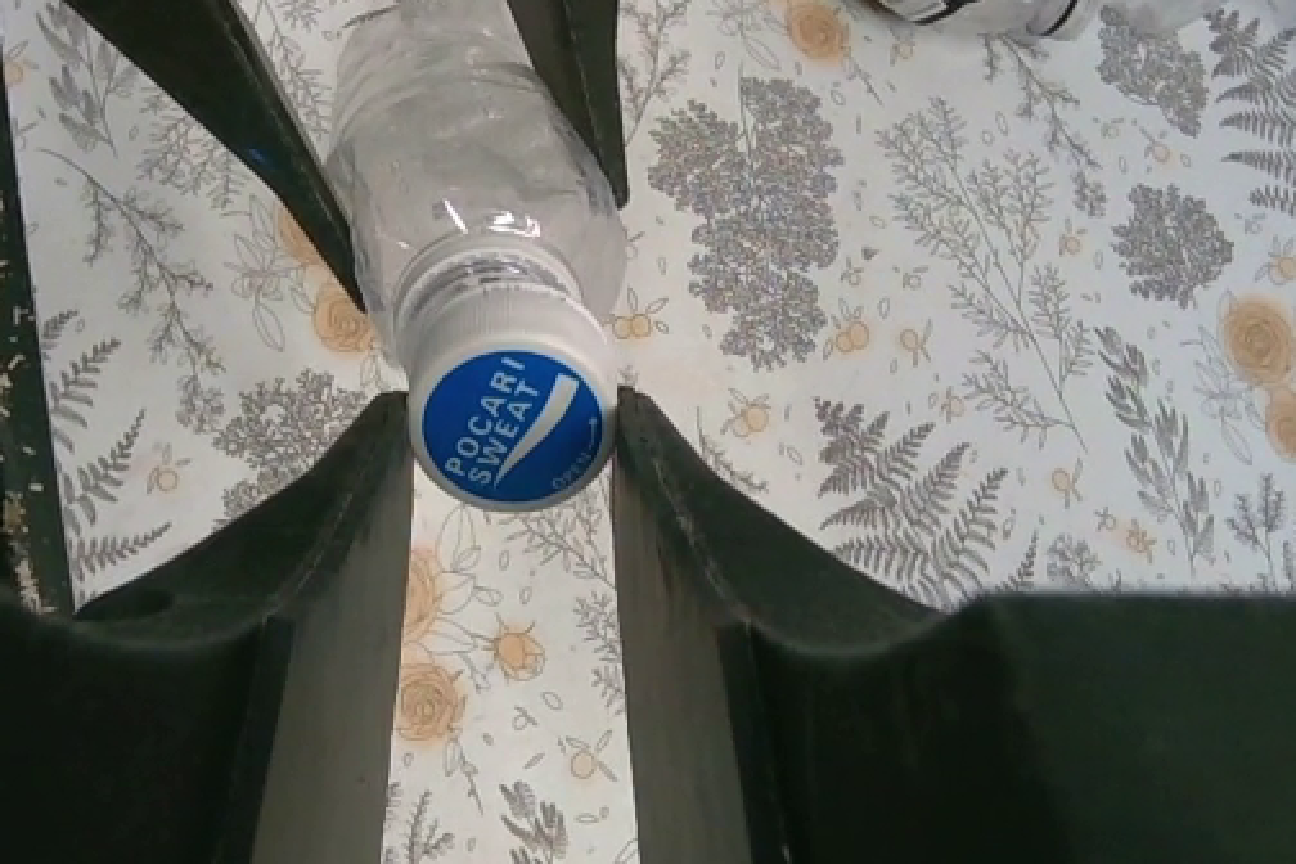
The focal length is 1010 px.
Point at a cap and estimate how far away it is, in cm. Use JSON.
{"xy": [510, 363], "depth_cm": 13.3}
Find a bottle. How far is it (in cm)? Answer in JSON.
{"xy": [487, 227], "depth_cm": 16.5}
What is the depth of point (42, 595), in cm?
36.9
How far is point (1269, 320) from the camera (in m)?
0.467
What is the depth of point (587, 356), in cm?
13.5
